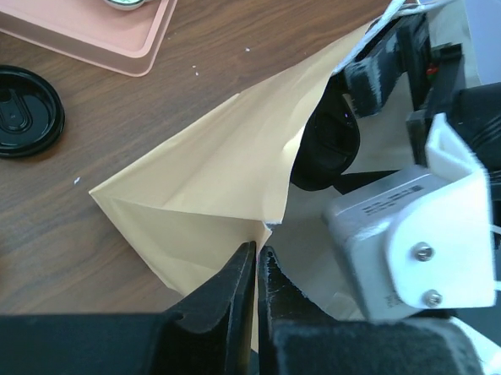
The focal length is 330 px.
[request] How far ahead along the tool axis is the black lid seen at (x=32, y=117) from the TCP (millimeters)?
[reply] 203 mm
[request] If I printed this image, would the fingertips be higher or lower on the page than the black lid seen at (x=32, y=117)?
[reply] lower
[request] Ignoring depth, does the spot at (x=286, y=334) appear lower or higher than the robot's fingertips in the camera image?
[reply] lower
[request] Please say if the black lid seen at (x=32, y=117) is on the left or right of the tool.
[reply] left
